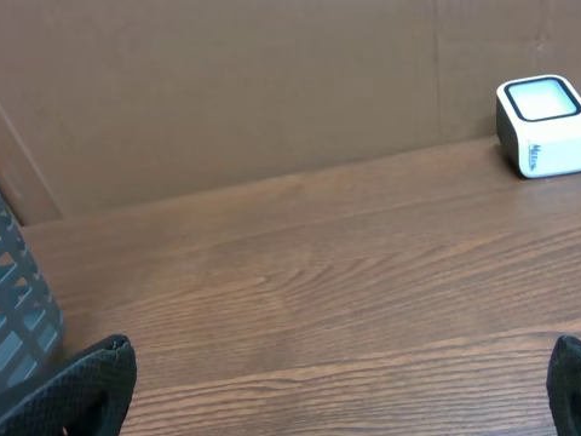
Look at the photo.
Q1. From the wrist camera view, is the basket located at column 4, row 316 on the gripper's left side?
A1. yes

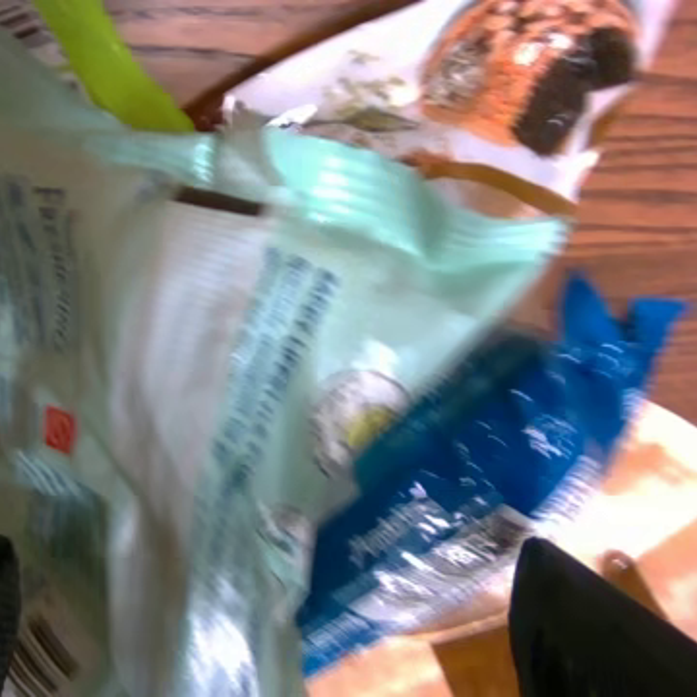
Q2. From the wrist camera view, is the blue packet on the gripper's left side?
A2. no

